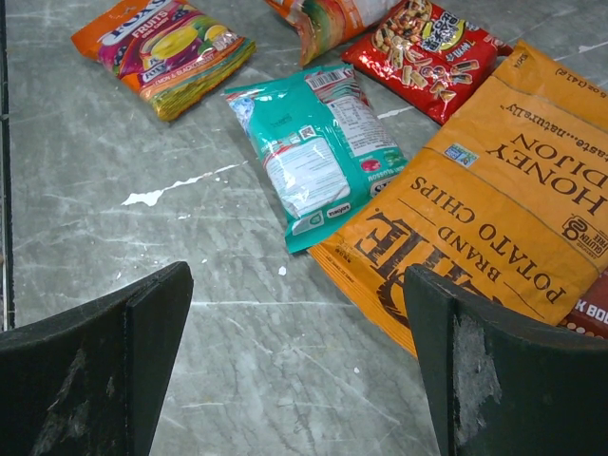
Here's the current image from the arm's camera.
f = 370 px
Prompt: Report the point-to-point distance between point column 284, row 351 and point column 50, row 275.
A: 0.217 metres
B: 0.370 metres
C: 0.628 metres
Response: A

Prompt: From where this photo was taken, how far away is point column 31, row 401?
A: 0.062 metres
B: 0.087 metres
C: 0.044 metres
Response: A

Prompt: How far away from the viewer does point column 284, row 351 sit?
A: 1.230 metres
B: 0.596 metres
C: 2.536 metres
D: 0.289 metres
Response: D

Prompt: Find the distance between point column 209, row 61 and the camera.
A: 0.384 metres
B: 0.926 metres
C: 0.597 metres
D: 0.247 metres
Response: A

Prompt: please estimate depth for point column 50, row 275
A: 0.163 metres
B: 0.324 metres
Response: B

Prompt: What distance is point column 258, row 307 from the camera at?
A: 0.304 metres
B: 0.473 metres
Response: A

Prompt: In three-dimensional space, how far apart are point column 28, row 420 and point column 575, row 313?
A: 0.572 metres
B: 0.323 metres
Response: B

